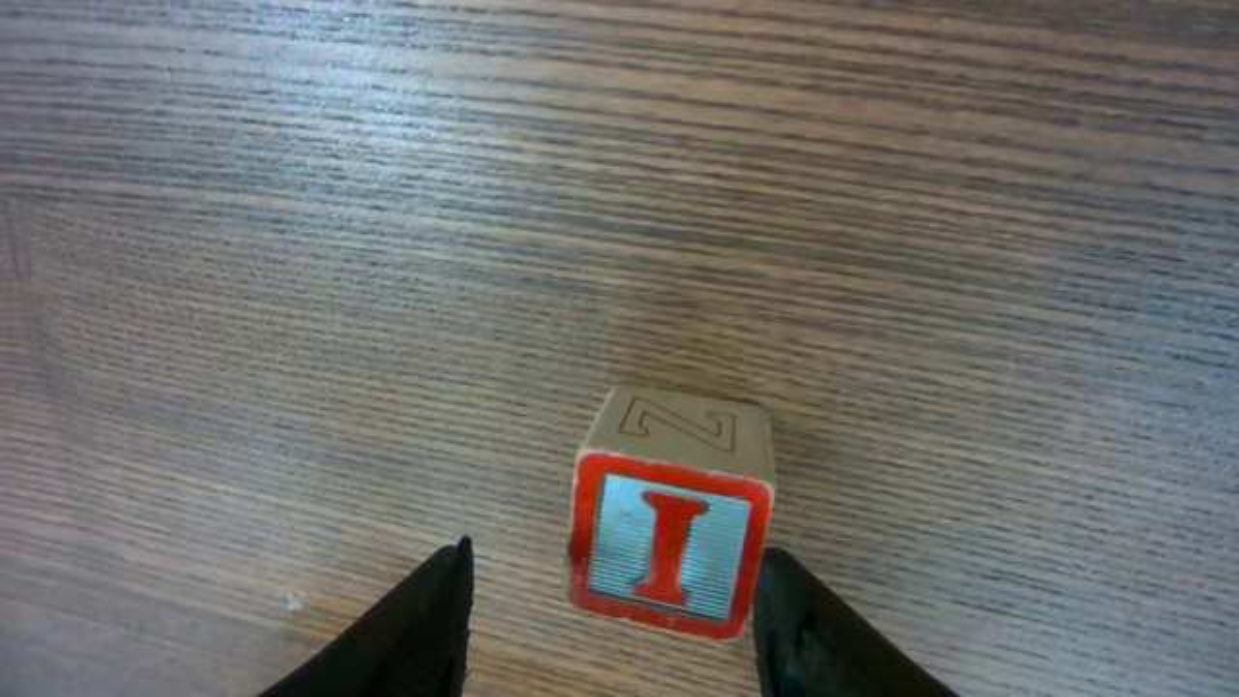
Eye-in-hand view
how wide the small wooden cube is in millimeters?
30 mm
